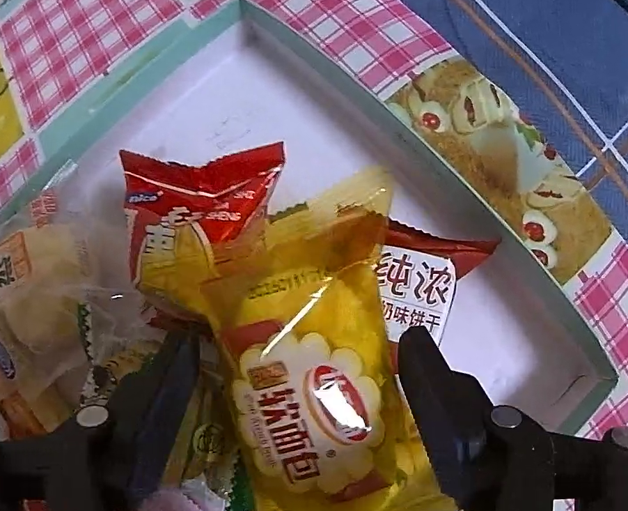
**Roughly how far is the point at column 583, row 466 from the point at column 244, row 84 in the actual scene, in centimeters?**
roughly 20.3 centimeters

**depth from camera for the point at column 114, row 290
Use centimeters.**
roughly 15.1 centimeters

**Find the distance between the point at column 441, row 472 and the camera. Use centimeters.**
roughly 7.6 centimeters

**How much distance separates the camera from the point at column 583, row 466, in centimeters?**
roughly 6.3 centimeters

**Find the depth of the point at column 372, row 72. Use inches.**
roughly 7.4 inches

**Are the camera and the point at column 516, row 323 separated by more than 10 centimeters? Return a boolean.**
true

